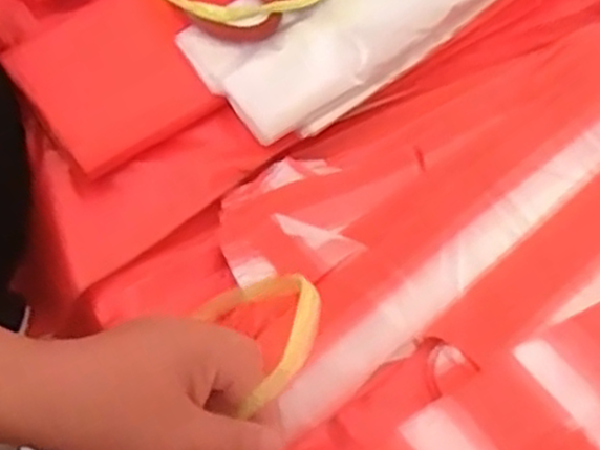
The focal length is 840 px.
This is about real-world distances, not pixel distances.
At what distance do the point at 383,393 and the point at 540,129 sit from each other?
199 millimetres

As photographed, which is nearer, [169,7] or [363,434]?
[363,434]

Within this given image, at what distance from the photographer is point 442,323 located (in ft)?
1.608

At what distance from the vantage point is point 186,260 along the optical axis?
530 mm

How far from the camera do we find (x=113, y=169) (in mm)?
536

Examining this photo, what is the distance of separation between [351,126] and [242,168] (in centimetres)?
9.3

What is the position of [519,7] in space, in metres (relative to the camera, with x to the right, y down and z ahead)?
(0.157, -0.154, 0.613)

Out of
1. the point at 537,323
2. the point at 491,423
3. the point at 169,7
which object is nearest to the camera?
the point at 491,423

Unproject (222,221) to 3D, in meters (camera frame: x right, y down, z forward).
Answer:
(-0.049, -0.002, 0.534)

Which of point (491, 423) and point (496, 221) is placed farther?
point (496, 221)

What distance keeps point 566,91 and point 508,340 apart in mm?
175

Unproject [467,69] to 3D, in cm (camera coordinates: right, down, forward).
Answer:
(11.9, -11.0, 60.8)

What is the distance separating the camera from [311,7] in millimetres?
562

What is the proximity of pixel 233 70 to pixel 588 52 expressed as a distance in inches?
9.26

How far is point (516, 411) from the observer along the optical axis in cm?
44.7

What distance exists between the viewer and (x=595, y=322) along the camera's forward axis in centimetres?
48.3

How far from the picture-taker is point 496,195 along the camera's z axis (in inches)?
20.62

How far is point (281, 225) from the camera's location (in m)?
0.505

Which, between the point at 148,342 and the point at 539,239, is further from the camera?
the point at 539,239

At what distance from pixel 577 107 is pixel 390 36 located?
0.130 meters

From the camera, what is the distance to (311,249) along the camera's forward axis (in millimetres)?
498

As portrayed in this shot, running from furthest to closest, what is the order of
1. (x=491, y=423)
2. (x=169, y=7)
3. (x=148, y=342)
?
1. (x=169, y=7)
2. (x=491, y=423)
3. (x=148, y=342)

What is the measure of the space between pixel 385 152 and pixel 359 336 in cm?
13.3
